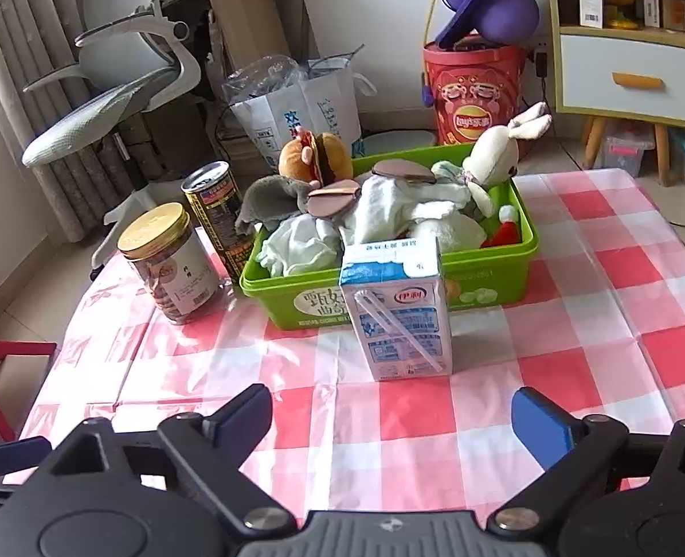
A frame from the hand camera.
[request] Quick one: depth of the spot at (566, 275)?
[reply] It's roughly 352 mm from the lens.
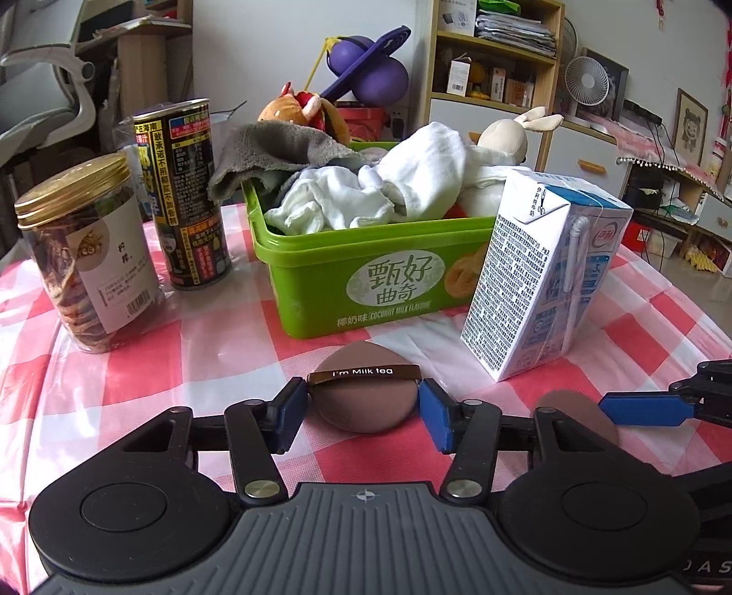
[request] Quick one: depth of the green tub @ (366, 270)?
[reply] It's roughly 174 mm from the lens.
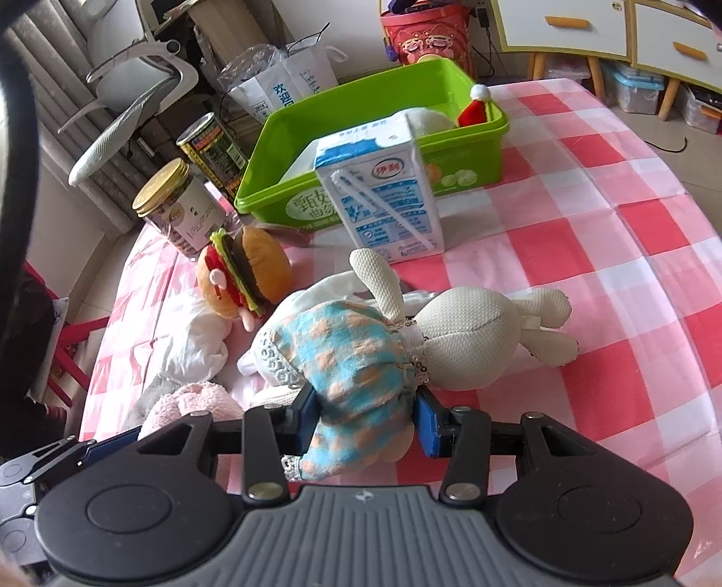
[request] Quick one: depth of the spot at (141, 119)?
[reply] It's roughly 745 mm from the lens.
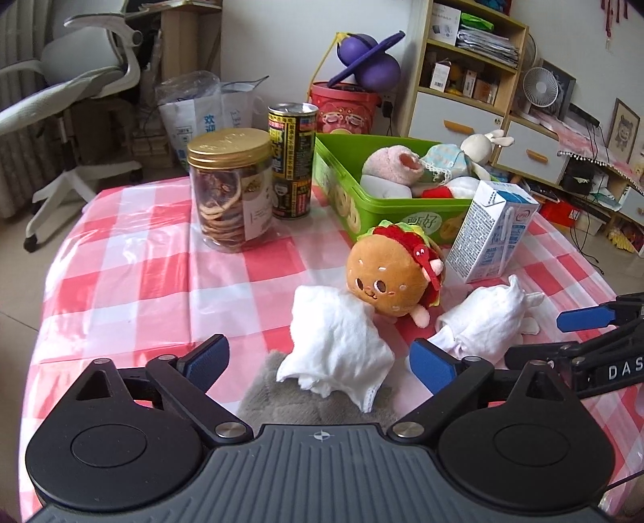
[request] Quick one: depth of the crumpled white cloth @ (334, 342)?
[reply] It's roughly 187 mm from the lens.
